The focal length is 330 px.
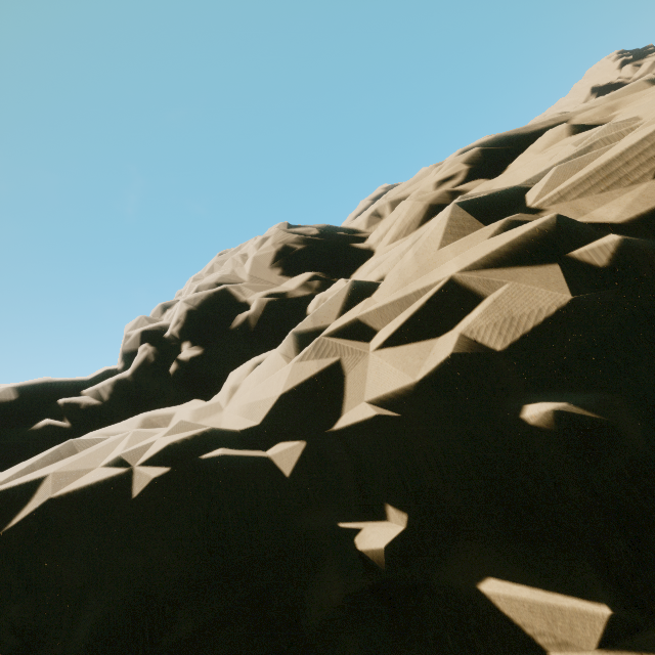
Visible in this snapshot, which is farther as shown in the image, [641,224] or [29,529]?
[29,529]

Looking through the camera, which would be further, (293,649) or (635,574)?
(293,649)

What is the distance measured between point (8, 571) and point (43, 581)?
34 centimetres

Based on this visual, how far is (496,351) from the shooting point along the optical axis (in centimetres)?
289

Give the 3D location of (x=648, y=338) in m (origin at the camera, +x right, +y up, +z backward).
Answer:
(2.52, -0.08, -2.57)

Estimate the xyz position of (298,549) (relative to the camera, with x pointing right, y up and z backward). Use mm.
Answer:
(-318, -2413, -3566)

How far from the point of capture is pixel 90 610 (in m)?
2.97

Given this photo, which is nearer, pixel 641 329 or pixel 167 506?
pixel 641 329

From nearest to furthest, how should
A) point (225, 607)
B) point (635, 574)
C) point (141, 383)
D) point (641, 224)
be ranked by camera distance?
point (635, 574), point (641, 224), point (225, 607), point (141, 383)

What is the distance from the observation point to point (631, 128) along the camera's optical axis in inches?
154

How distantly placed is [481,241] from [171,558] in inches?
183

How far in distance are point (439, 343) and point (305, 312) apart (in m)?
5.62

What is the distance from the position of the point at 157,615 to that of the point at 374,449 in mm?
2560

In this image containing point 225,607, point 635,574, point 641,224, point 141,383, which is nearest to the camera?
point 635,574

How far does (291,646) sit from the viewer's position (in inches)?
134

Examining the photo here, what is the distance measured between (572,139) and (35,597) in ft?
37.8

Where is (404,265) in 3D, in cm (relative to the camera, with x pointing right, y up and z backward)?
(106, 85, -450)

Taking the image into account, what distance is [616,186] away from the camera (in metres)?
3.29

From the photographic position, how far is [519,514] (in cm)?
282

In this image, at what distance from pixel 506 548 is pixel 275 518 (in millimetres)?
2334

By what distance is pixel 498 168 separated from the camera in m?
9.97

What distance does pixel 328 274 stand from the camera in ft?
35.4

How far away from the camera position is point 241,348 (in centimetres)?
925
